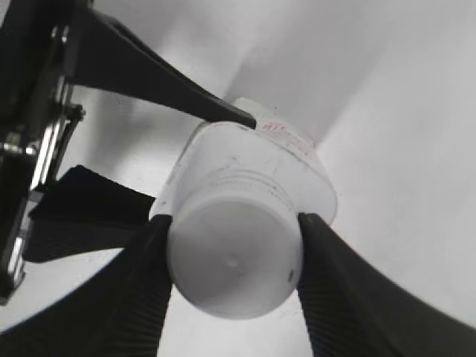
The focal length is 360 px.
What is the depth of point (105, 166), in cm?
23.4
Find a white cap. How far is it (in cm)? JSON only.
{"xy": [235, 245], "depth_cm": 10.0}
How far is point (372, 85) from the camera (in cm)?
21.1
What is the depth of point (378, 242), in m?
0.236
